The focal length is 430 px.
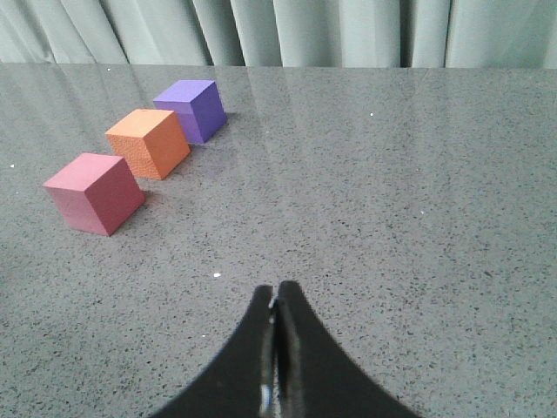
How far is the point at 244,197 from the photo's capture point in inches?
17.63

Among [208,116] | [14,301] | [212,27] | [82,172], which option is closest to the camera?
[14,301]

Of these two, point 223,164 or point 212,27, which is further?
point 212,27

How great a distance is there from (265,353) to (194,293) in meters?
0.288

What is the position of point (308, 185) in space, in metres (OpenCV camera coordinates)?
(0.034, -0.014, 0.444)

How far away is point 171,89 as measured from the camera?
56.3cm

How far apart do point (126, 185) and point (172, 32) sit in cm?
44.5

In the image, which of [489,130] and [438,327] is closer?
[438,327]

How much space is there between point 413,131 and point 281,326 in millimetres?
433

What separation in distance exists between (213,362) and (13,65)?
3.935ft

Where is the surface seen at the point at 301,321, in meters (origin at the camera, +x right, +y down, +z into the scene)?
(0.005, 0.026, 0.091)

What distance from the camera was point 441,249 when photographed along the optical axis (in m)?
0.343

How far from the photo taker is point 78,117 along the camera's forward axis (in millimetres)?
705

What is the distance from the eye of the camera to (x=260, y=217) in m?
0.417

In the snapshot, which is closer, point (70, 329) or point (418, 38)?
point (70, 329)

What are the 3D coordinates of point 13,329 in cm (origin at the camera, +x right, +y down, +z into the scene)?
(-22.2, 11.1, 36.6)

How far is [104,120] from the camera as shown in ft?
2.223

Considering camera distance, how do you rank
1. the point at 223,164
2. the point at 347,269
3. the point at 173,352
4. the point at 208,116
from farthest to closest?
1. the point at 208,116
2. the point at 223,164
3. the point at 347,269
4. the point at 173,352

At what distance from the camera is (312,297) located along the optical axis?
331mm

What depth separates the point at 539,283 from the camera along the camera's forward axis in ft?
0.991

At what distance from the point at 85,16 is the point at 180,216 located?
624 millimetres

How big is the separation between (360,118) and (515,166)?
185 mm

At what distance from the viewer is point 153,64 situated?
87.1 cm
